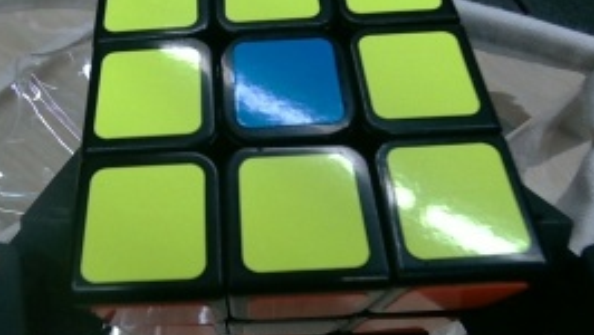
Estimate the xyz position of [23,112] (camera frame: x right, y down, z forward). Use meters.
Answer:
(-0.167, -0.033, 0.275)

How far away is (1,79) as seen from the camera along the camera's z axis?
0.281m

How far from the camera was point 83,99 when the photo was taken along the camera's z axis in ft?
0.943

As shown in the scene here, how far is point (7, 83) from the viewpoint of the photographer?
0.281 metres

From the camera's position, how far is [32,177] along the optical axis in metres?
0.261

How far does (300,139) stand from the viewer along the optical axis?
2.49 inches

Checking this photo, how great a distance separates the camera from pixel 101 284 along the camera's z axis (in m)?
0.053

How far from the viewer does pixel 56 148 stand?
0.271 meters

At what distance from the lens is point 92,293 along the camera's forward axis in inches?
2.06

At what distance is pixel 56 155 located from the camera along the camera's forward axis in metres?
0.270
